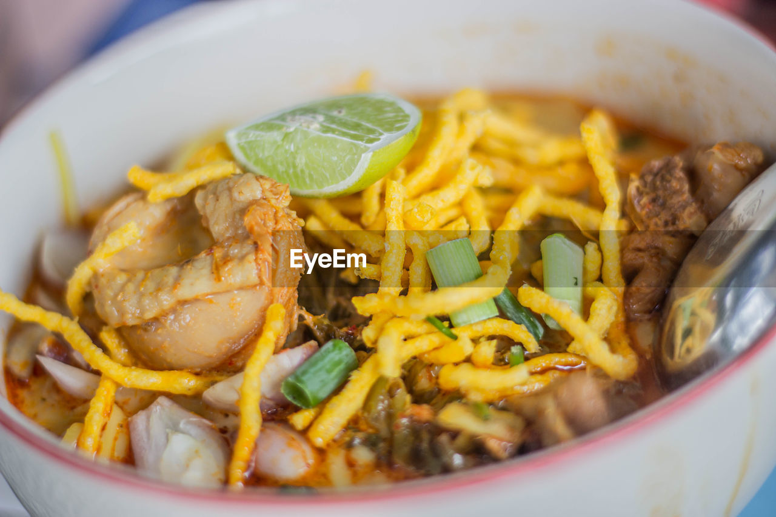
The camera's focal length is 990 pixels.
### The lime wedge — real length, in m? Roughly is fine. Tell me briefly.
Approximately 0.04m.

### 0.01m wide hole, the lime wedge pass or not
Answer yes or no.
no

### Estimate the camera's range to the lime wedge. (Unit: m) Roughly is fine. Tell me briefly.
Estimated at 0.23m.

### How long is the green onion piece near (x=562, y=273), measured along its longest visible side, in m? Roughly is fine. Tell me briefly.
0.02m, roughly.

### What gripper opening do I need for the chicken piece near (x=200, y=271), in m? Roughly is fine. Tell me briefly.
Roughly 0.04m.

